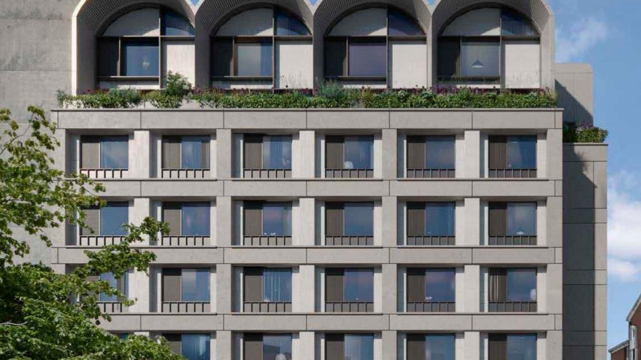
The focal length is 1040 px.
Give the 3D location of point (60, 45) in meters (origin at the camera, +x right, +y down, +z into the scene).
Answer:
(-13.95, -7.22, 55.72)

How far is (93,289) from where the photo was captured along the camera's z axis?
95.4 feet

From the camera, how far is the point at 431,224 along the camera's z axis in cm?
5367

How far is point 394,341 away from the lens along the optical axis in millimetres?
52368

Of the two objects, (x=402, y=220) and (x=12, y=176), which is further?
(x=402, y=220)

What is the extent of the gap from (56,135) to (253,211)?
1084cm

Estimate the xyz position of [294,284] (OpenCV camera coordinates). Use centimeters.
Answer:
(-131, 534, 5292)

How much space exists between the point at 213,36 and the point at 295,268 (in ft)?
45.8

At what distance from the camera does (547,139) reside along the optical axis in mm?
53425

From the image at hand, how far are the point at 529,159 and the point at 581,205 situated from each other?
13.9 feet

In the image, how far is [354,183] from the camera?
53.3m

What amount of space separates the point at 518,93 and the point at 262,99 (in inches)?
538

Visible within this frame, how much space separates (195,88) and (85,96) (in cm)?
565

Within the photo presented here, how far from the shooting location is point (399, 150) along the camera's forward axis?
54.0m

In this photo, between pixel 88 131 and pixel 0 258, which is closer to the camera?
pixel 0 258

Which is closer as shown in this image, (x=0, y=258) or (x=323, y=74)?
(x=0, y=258)

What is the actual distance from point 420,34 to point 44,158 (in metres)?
31.9

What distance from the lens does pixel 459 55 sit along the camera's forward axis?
188 feet

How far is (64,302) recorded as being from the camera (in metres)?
27.8

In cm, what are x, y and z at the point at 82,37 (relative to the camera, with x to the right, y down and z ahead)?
(-1269, -760, 5526)

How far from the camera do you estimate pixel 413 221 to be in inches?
2115
